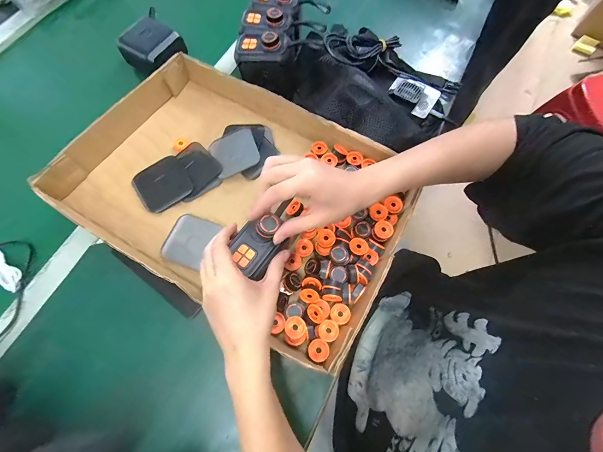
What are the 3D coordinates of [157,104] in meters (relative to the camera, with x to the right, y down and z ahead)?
(-0.243, -0.205, 0.466)

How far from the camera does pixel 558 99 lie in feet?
3.34

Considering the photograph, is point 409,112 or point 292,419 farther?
point 409,112

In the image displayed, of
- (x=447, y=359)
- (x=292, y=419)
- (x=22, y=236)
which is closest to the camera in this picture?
(x=447, y=359)

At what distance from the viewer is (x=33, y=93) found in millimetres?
678

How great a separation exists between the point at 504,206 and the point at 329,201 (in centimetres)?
21.9

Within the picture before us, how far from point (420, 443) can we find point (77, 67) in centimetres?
103.6

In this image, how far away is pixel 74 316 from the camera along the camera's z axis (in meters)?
0.37

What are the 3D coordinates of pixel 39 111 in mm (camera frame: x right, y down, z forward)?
(-667, -291, 702)

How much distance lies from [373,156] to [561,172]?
22.0 centimetres

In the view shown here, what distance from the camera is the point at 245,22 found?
17.67 inches

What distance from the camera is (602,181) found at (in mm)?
237

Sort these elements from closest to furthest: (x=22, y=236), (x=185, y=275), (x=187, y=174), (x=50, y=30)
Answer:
1. (x=185, y=275)
2. (x=187, y=174)
3. (x=50, y=30)
4. (x=22, y=236)

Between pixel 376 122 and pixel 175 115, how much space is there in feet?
1.13

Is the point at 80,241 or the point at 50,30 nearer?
the point at 80,241

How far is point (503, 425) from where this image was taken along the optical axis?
23.1cm

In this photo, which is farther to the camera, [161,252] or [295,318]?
[161,252]

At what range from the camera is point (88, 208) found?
1.330 feet

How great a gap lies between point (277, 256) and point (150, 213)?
225 mm

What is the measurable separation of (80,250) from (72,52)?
23.40 inches

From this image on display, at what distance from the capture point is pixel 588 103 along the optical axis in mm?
988

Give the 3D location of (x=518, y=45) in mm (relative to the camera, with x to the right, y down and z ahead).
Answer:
(720, -599, 914)

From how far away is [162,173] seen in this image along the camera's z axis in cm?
42.1
